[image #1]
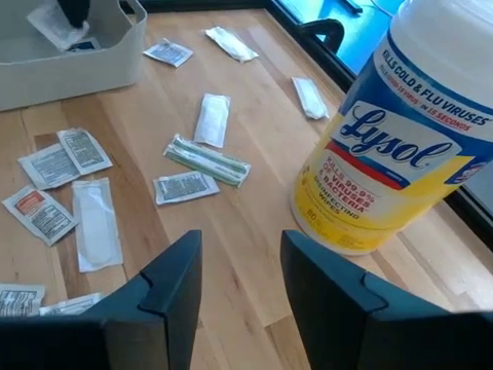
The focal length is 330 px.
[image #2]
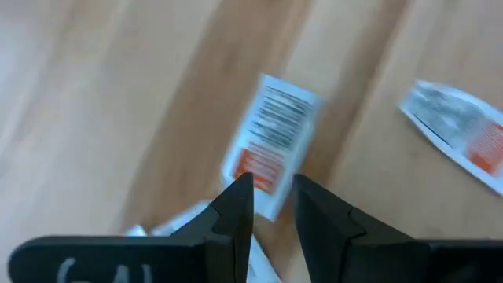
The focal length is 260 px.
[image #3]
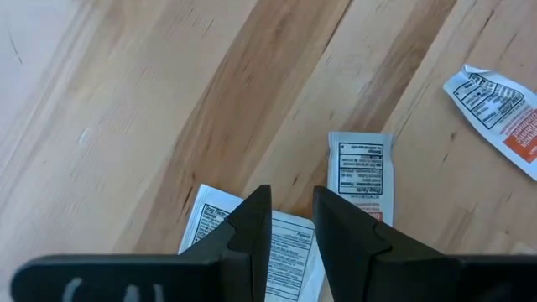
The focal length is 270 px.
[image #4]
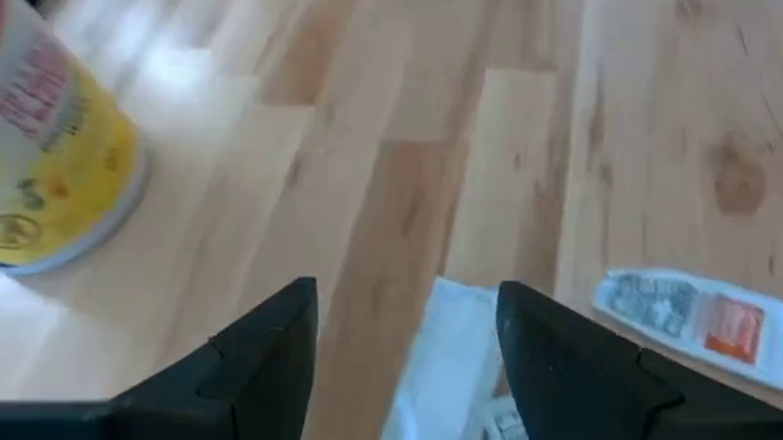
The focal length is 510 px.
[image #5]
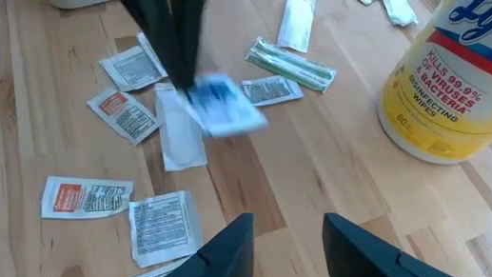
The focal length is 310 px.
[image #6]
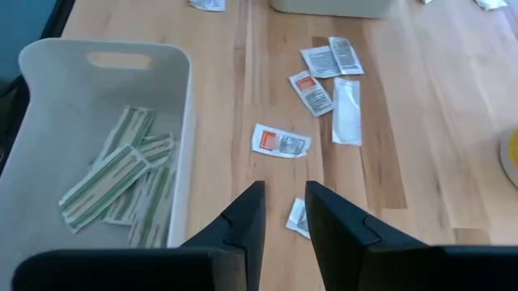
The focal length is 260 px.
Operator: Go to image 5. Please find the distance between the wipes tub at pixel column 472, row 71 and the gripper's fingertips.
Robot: 0.175 metres
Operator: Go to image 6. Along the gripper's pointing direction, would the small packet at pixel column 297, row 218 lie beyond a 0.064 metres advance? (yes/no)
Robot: yes
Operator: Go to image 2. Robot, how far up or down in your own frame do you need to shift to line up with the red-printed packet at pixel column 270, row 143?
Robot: up 0.014 metres
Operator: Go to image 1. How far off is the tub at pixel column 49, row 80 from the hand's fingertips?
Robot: 0.310 metres
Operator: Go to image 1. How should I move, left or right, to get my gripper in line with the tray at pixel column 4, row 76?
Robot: left
